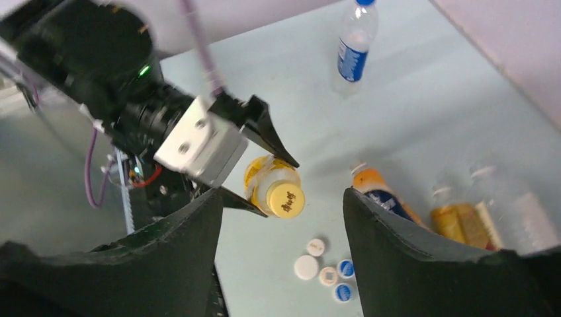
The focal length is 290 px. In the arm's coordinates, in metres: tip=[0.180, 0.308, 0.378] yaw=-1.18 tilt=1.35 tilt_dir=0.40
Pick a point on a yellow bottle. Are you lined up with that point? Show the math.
Yellow bottle: at (271, 199)
Spot straight below the gripper: (294, 266)
Offset right in the image ≈ -0.012 m
Offset up in the image ≈ 0.022 m
Image right, in the arm's axes = (cos(yaw), sin(yaw)) = (cos(-1.18), sin(-1.18)) = (0.381, -0.925)
Image up, in the arm's axes = (-sin(yaw), cos(yaw)) = (0.925, 0.381)
Move = offset right · image right + offset up · image up = -0.012 · (0.381, -0.925) + 0.022 · (0.925, 0.381) = (0.016, 0.019) m
Target = tip + move = (0.180, 0.308) + (0.016, 0.019) = (0.196, 0.327) m
Length of the move = √(0.016² + 0.019²) = 0.025 m
Lined up (within 0.02 m)? 0.025 ≥ 0.02, so no
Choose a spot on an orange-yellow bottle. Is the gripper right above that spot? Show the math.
Orange-yellow bottle: at (368, 183)
Spot straight below the gripper: (294, 266)
Offset right in the image ≈ 0.127 m
Offset up in the image ≈ 0.124 m
Image right, in the arm's axes = (cos(yaw), sin(yaw)) = (cos(-1.18), sin(-1.18)) = (0.381, -0.925)
Image up, in the arm's axes = (-sin(yaw), cos(yaw)) = (0.925, 0.381)
Move = offset right · image right + offset up · image up = 0.127 · (0.381, -0.925) + 0.124 · (0.925, 0.381) = (0.163, -0.070) m
Target = tip + move = (0.180, 0.308) + (0.163, -0.070) = (0.343, 0.238) m
Length of the move = √(0.163² + (-0.070)²) = 0.177 m
Lined up (within 0.02 m)? 0.177 ≥ 0.02, so no
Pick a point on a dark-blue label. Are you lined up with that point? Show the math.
Dark-blue label: at (351, 63)
Spot straight below the gripper: (294, 266)
Offset right in the image ≈ 0.115 m
Offset up in the image ≈ 0.339 m
Image right, in the arm's axes = (cos(yaw), sin(yaw)) = (cos(-1.18), sin(-1.18)) = (0.381, -0.925)
Image up, in the arm's axes = (-sin(yaw), cos(yaw)) = (0.925, 0.381)
Move = offset right · image right + offset up · image up = 0.115 · (0.381, -0.925) + 0.339 · (0.925, 0.381) = (0.357, 0.023) m
Target = tip + move = (0.180, 0.308) + (0.357, 0.023) = (0.537, 0.331) m
Length of the move = √(0.357² + 0.023²) = 0.358 m
Lined up (within 0.02 m)? 0.358 ≥ 0.02, so no
